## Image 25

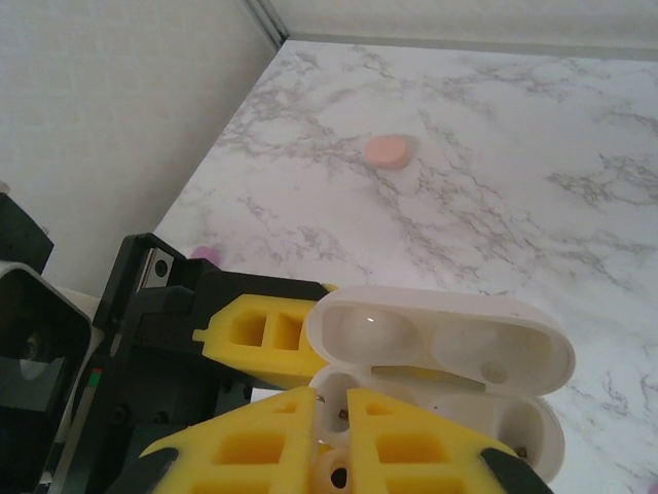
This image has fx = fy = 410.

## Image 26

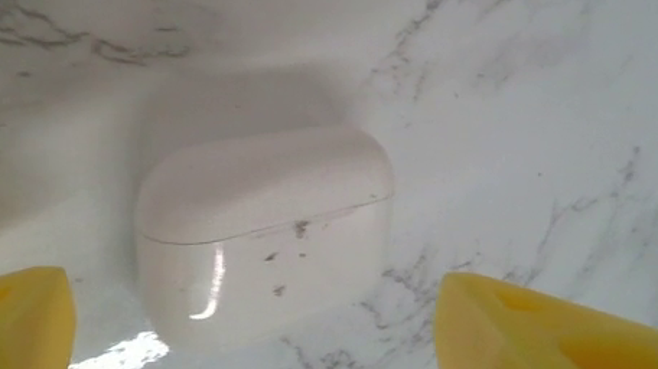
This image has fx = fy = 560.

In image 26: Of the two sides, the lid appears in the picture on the left.
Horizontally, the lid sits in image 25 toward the right.
